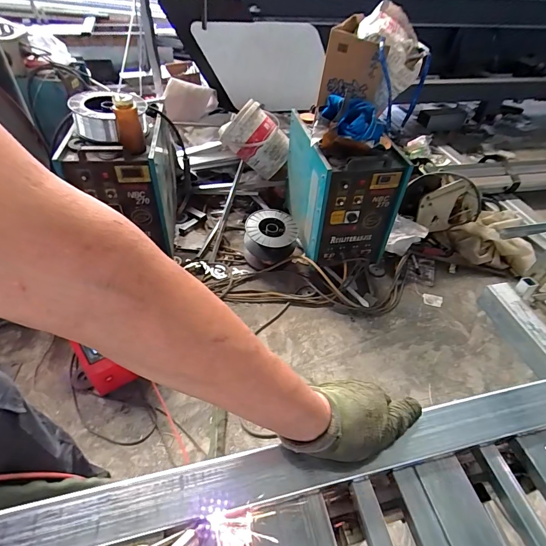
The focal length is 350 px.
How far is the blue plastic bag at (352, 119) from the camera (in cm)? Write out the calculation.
Edges: (319, 112), (386, 129)
Actual span ≈ 25.8 cm
Apparent span = √((386 − 319)² + (129 − 112)²) = 69 px
Distance = focal length × actual span / apparent span = 350 × 25.8 / 69 = 130.9 cm
